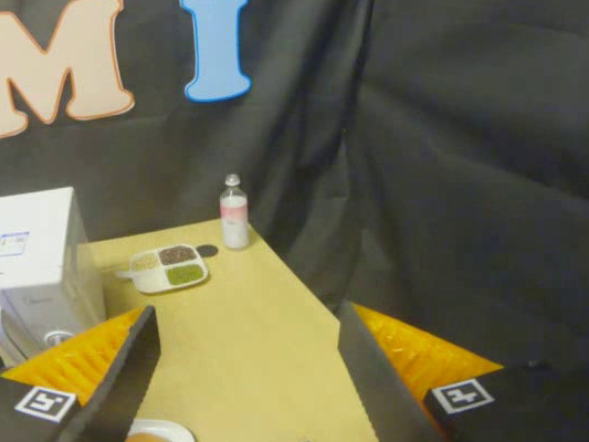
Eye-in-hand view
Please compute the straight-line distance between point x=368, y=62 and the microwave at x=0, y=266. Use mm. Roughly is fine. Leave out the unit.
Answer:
913
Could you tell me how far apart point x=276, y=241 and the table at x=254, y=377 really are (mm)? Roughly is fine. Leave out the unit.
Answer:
577
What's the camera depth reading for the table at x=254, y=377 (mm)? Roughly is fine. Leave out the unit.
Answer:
480
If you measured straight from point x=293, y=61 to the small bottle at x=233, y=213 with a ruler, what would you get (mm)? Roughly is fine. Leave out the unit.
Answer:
430
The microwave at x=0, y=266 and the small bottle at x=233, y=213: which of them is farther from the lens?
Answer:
small bottle
